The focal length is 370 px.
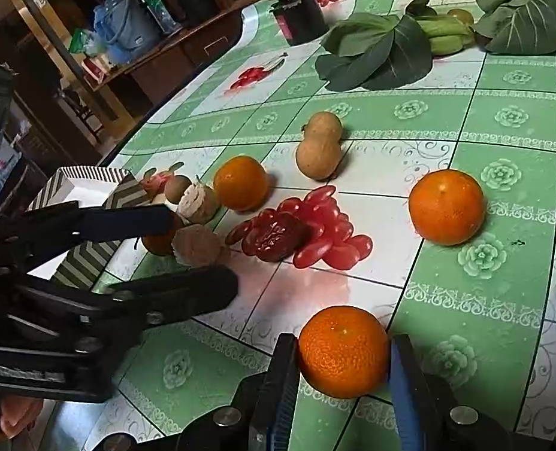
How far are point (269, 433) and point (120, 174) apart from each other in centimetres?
29.4

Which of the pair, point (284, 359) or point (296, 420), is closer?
point (284, 359)

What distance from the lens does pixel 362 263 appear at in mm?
163

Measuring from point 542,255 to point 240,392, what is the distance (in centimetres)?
12.4

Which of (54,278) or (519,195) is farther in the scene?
(54,278)

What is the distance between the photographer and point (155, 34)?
1.48 m

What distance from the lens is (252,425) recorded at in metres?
0.07

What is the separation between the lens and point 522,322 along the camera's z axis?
0.359ft

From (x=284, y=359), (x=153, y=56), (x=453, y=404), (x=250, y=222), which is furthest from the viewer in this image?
(x=153, y=56)

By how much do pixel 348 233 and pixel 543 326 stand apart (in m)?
0.10

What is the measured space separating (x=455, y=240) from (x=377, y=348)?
0.203ft

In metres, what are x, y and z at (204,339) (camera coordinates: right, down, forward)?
(-0.039, 0.058, 0.182)

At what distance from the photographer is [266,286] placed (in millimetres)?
184

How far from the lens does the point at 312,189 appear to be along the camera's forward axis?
215 mm

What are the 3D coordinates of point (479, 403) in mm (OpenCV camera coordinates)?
(66, 60, 100)

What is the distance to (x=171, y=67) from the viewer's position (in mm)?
1459

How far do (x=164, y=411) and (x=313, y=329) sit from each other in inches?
4.18

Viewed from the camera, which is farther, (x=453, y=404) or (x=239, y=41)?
(x=239, y=41)

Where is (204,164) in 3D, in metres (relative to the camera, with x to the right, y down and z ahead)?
(-0.065, -0.053, 0.314)

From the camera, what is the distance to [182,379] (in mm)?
172

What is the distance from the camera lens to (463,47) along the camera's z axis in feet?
0.82

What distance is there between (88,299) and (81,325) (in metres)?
0.01

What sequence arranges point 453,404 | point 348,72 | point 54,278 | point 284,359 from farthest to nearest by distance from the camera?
point 348,72 → point 54,278 → point 284,359 → point 453,404
